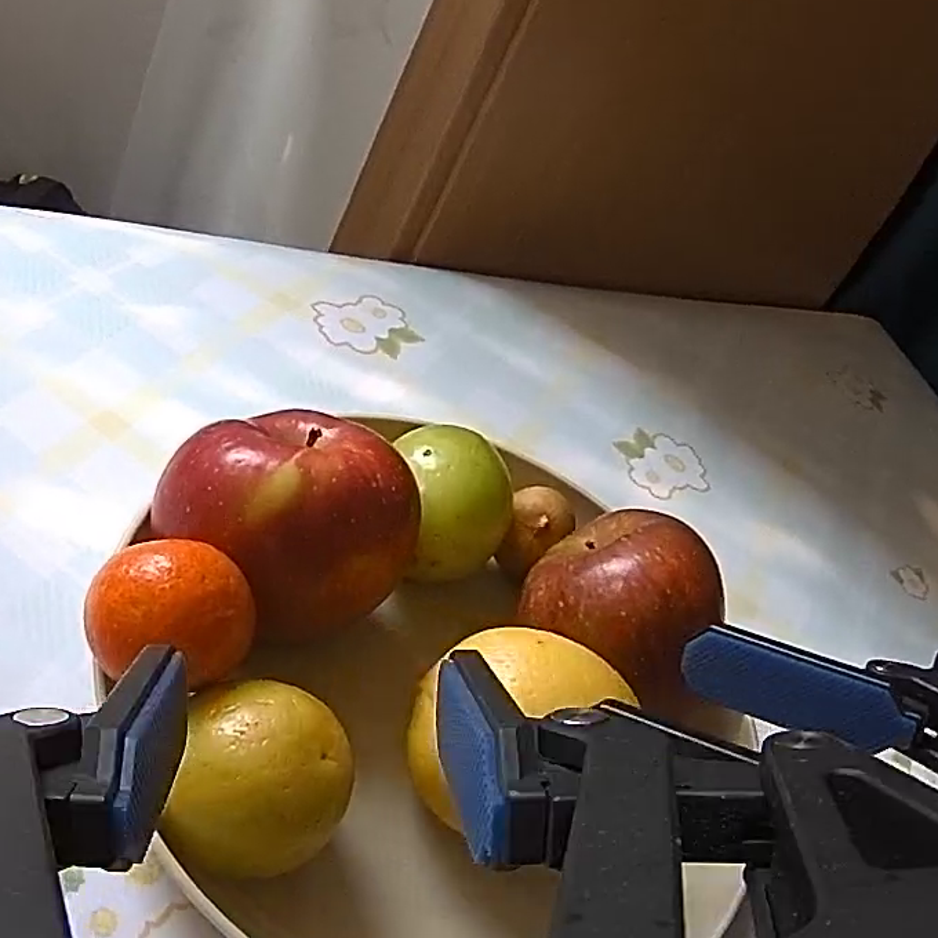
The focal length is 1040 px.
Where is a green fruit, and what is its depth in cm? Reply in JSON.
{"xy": [462, 480], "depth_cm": 29.5}
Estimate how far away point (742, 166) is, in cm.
49.9
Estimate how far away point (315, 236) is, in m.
0.595
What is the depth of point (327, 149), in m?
0.591
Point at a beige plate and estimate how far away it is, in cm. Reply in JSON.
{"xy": [393, 884], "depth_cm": 24.3}
